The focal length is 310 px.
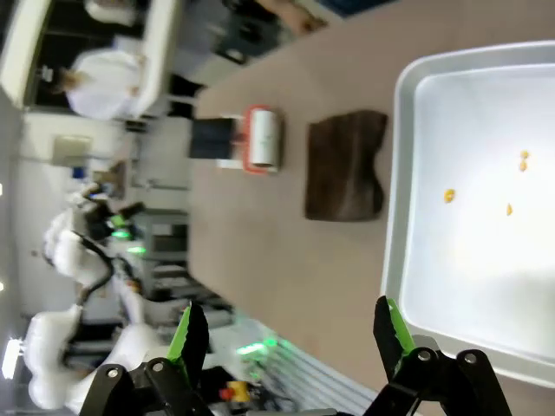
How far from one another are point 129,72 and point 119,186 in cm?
92.2

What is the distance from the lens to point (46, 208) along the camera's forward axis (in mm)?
4703

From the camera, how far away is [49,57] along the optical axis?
4034 millimetres

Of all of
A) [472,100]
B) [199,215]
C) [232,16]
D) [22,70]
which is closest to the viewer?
[472,100]

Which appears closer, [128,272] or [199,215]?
[199,215]

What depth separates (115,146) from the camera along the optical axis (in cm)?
540.4

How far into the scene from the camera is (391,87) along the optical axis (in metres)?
0.407

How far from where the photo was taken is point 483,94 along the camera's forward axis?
29.8cm

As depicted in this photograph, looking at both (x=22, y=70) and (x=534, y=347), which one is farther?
(x=22, y=70)

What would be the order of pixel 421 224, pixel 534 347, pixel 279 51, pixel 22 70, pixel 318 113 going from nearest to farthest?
pixel 534 347
pixel 421 224
pixel 318 113
pixel 279 51
pixel 22 70

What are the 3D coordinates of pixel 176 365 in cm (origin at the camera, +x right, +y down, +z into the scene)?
(-3.3, 5.0, 9.3)

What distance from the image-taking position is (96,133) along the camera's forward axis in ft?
16.937

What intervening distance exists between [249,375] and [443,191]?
2.577 feet

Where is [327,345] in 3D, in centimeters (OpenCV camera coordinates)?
(8.6, 22.3, 50.7)

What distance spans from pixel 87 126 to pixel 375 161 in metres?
6.125

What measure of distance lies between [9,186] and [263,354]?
5.389 meters

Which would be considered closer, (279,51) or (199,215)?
(279,51)

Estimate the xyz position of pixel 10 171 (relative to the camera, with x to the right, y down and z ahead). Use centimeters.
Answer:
(-444.0, -73.5, 387.4)

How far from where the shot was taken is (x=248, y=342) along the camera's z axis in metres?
0.878

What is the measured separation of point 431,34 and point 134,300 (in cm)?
245.4

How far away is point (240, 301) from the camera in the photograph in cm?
74.4

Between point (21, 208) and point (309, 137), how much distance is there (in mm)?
6053

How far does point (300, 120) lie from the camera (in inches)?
22.40
